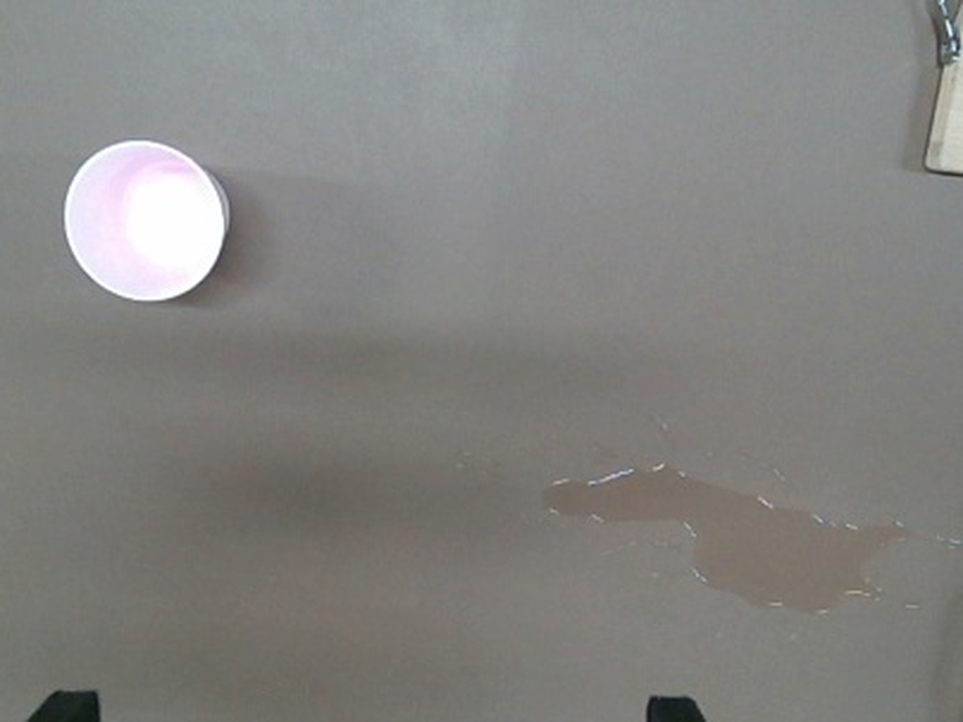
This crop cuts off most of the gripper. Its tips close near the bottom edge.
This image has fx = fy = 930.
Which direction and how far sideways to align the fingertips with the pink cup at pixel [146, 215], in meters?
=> Left: 0.15 meters.
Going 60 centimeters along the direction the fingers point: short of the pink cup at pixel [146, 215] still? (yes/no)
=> No.
